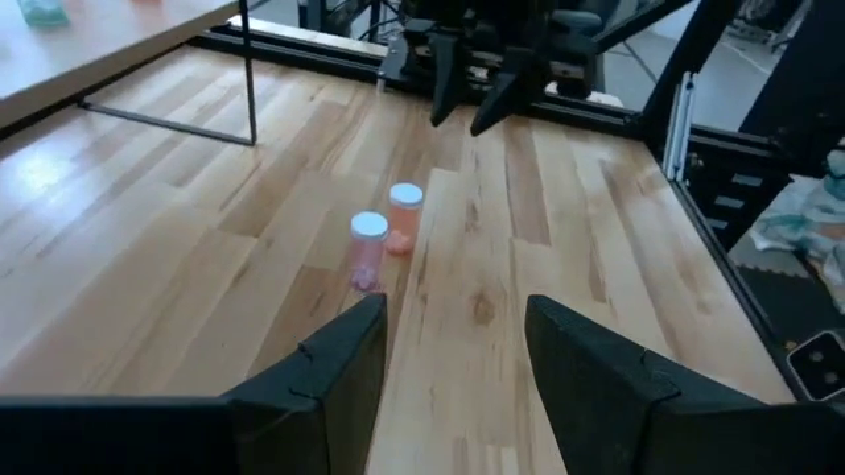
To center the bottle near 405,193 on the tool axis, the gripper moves 2.6 cm to the left and 2.6 cm down.
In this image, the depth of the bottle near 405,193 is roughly 34.3 cm.
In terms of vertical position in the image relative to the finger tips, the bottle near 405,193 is further up.
